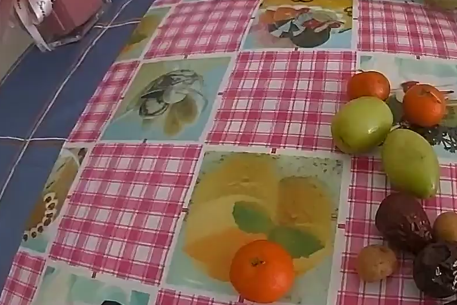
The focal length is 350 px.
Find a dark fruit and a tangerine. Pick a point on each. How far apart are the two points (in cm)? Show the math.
Dark fruit: at (402, 222), depth ≈ 20.8 cm
Tangerine: at (262, 274), depth ≈ 20.2 cm
Offset across the image ≈ 9.1 cm
Depth offset = 20.8 − 20.2 = 0.6 cm
Straight-line distance = √(offset across the image² + depth offset²) = √(9.1² + 0.6²) = 9.1 cm
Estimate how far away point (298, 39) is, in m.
0.35
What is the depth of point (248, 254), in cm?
21.0
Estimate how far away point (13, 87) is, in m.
0.43
